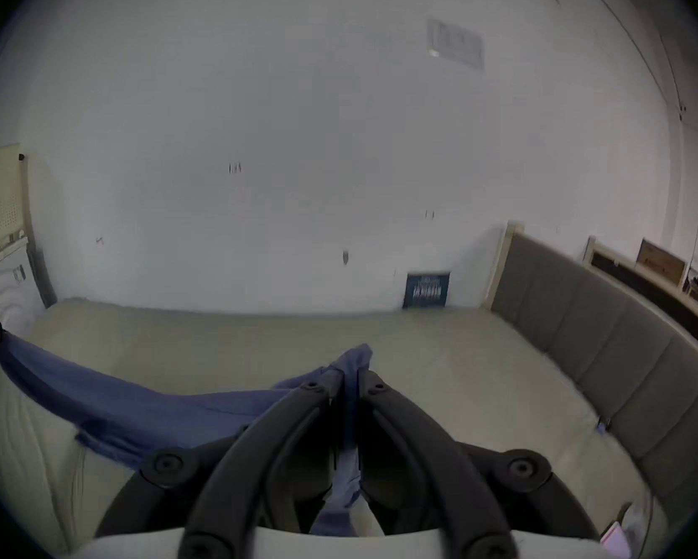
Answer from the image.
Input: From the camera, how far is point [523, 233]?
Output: 68.3 cm
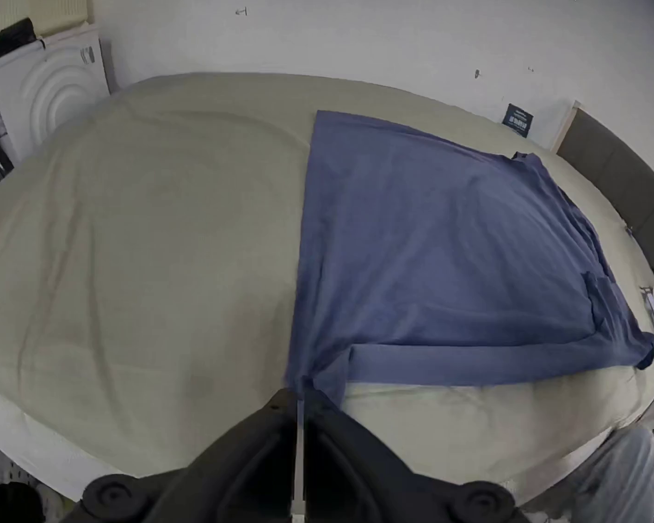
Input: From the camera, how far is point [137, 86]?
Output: 66.9 cm
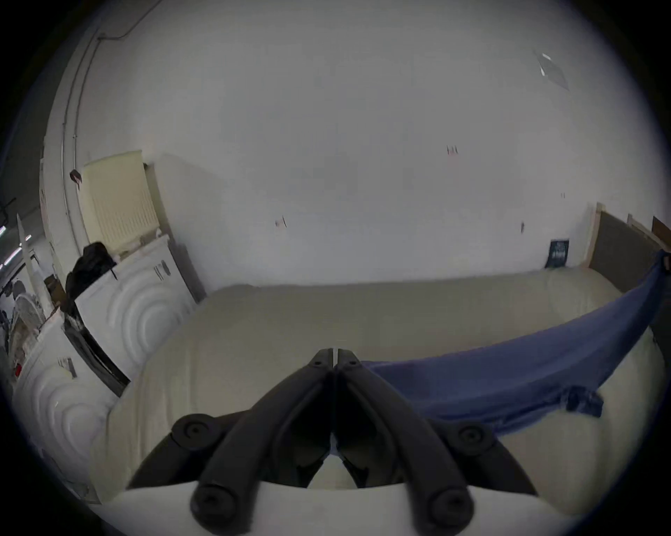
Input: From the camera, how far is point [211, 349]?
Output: 50.2 cm
